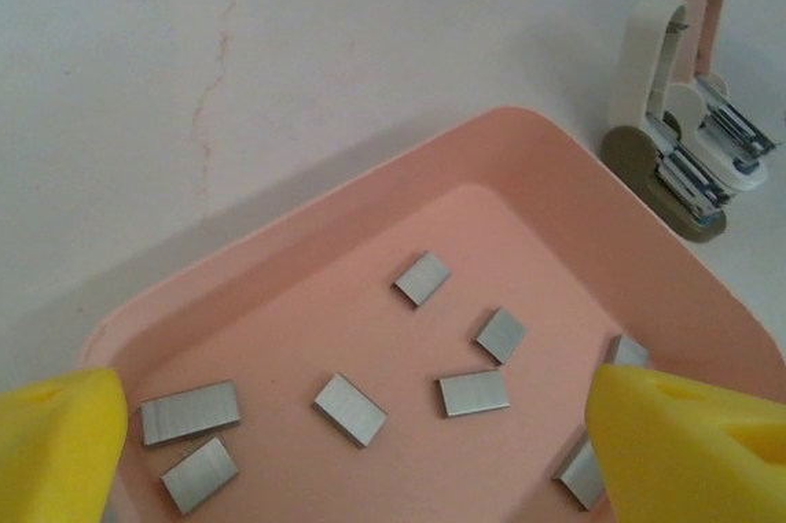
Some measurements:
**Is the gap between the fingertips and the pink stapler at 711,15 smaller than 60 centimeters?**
yes

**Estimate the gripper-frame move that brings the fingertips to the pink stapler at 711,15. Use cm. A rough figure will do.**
17 centimeters right / 4 centimeters up / 20 centimeters forward

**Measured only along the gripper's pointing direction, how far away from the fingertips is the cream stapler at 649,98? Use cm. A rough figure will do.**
approx. 17 centimeters

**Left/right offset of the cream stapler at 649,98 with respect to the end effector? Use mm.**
134 millimeters right

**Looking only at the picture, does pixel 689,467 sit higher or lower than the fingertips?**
lower

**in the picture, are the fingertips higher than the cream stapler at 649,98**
no

